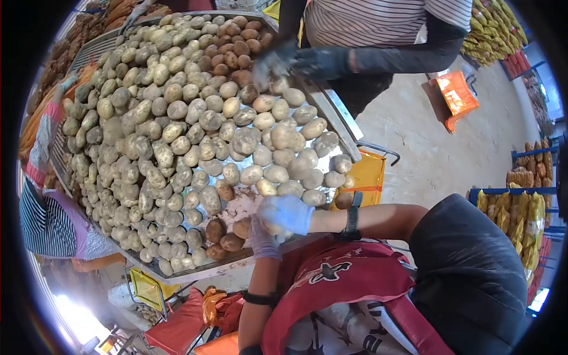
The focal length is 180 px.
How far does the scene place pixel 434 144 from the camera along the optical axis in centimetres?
143.9

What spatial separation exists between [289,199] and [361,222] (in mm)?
147

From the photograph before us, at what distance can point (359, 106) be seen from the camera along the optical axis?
62.4cm

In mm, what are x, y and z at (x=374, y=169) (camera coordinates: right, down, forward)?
(344, -35, 727)

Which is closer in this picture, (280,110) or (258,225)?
(258,225)

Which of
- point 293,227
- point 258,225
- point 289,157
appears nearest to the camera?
point 293,227

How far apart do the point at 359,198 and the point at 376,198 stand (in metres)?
0.254

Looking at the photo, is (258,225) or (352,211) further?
(258,225)

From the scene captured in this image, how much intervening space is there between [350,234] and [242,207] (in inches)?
12.12

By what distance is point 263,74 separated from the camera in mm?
348

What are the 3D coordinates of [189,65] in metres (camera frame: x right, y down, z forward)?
(-0.319, -0.338, 0.404)

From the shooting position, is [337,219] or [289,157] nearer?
[337,219]

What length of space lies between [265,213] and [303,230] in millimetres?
80

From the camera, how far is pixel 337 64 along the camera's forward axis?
0.349 meters

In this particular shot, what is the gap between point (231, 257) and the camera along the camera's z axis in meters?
0.464

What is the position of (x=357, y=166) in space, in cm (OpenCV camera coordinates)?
(27.6, -4.9, 76.3)

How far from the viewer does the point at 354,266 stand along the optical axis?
23.1cm

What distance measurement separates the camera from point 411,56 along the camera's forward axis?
256 millimetres

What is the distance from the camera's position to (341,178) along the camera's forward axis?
48.0cm

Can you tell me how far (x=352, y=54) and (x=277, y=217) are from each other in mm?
393

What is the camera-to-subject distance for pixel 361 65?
1.109 ft

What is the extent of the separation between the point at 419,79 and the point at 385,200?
149.4 centimetres

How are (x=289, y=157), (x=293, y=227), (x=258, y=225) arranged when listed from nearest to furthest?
(x=293, y=227)
(x=258, y=225)
(x=289, y=157)
